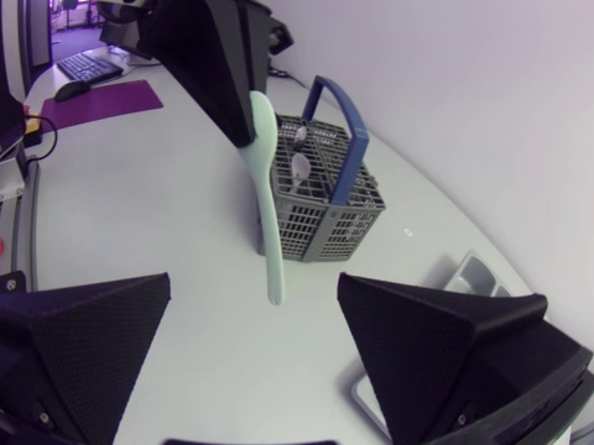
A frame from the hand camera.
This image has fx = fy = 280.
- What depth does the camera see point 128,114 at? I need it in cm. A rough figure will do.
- 56 cm
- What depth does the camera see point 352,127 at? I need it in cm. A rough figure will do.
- 28 cm
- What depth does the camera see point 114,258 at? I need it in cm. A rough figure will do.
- 32 cm
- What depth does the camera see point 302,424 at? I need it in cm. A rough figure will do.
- 25 cm
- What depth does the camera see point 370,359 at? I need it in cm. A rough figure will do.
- 8 cm
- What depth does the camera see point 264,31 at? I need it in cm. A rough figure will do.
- 13 cm
